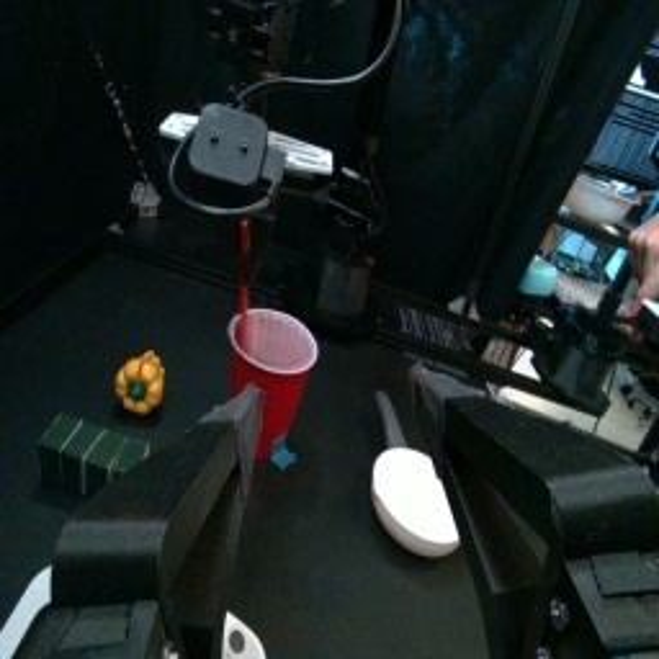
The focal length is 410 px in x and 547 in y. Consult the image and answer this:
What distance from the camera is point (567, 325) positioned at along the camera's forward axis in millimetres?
719

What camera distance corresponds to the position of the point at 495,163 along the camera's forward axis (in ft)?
2.975

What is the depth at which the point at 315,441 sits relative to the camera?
1.735 ft

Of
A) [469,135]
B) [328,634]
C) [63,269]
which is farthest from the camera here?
[469,135]

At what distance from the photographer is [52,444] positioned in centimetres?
37.3

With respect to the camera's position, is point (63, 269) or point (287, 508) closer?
point (287, 508)

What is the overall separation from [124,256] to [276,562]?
53.3cm

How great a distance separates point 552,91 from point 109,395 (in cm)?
95.0

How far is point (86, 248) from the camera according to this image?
2.234ft

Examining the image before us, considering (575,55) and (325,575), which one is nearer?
(325,575)

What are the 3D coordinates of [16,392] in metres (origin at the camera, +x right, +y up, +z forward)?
(-0.358, -0.051, 0.455)

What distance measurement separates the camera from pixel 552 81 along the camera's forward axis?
32.91 inches

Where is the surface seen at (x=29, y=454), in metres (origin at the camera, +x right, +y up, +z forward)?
(-0.309, -0.094, 0.409)

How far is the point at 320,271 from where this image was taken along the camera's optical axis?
0.722 metres

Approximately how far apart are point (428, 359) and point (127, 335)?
0.518 m

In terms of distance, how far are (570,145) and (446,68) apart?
0.967 feet

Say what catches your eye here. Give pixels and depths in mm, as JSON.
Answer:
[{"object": "yellow bell pepper", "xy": [140, 382], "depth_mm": 469}]

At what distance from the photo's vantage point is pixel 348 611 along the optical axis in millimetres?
383
